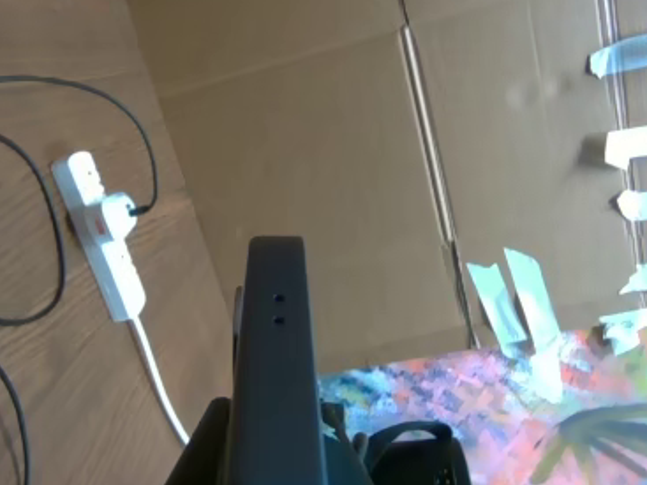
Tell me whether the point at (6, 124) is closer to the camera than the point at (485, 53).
yes

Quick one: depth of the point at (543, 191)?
99.7 cm

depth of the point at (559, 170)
98.5 cm

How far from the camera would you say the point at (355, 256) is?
105.4 cm

